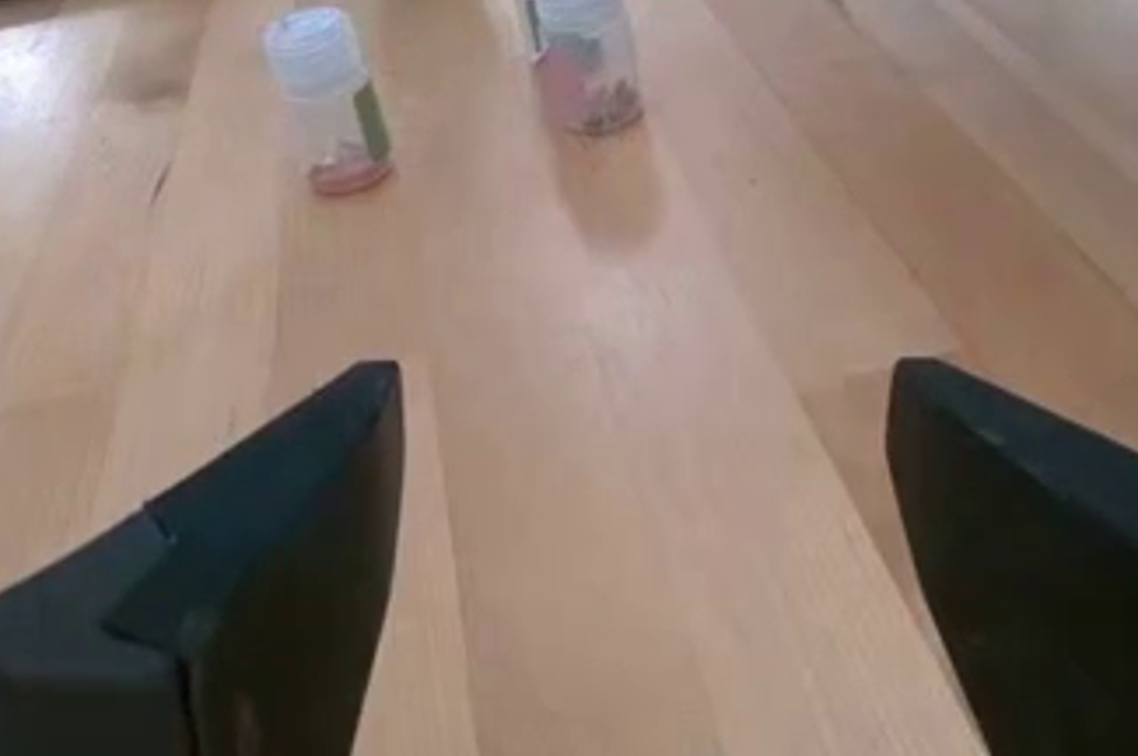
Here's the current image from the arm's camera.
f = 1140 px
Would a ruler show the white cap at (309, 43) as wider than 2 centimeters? yep
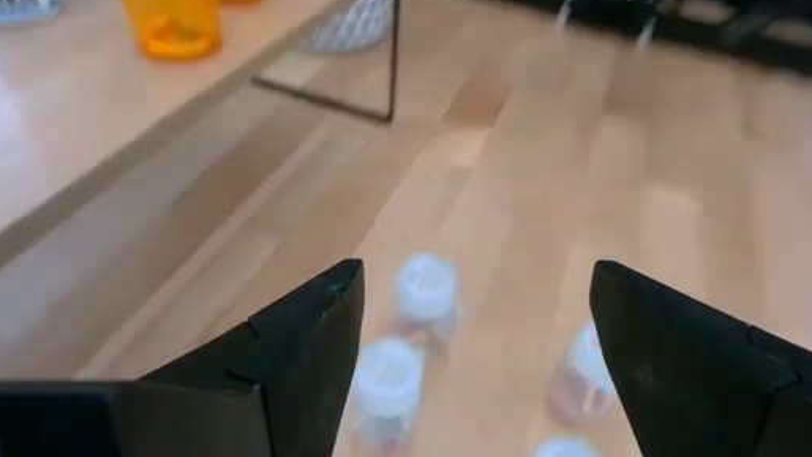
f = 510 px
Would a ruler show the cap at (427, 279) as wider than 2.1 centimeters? yep
